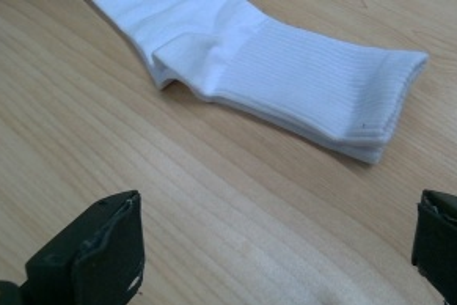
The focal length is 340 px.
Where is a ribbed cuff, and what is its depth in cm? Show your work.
Pixel: (310, 77)
Opposite edges: (227, 66), (401, 104)
Size in the image = sqrt((401 - 227)**2 + (104 - 66)**2) = 178 px
Real size ~ 9.8 cm
Distance = focal length * real size / size in the image = 340 * 9.8 / 178 = 18.7 cm
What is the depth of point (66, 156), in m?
0.186
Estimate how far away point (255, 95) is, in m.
0.191
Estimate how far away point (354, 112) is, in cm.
18.5
